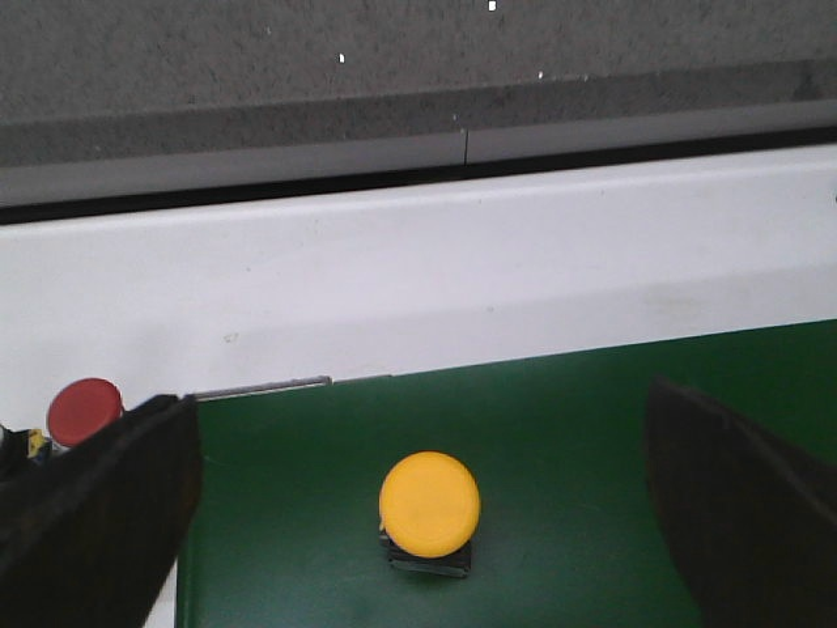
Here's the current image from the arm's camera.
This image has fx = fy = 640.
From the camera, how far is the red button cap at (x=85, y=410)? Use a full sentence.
From where the picture was taken, the red button cap at (x=85, y=410) is about 13.1 inches away.
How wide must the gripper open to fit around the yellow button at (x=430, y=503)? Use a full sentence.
The span of the yellow button at (x=430, y=503) from edge to edge is 1.6 inches.
